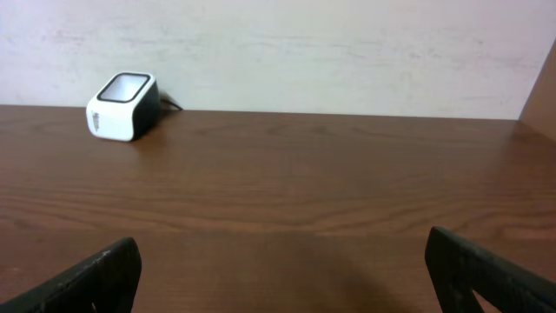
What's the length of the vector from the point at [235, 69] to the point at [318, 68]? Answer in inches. 6.6 inches
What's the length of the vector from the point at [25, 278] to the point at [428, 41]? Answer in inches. 27.3 inches
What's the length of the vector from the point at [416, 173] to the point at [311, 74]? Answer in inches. 11.0 inches
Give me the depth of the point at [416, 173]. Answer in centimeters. 43.6 centimeters
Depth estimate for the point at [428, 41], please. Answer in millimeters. 546 millimeters
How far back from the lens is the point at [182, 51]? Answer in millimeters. 553 millimeters
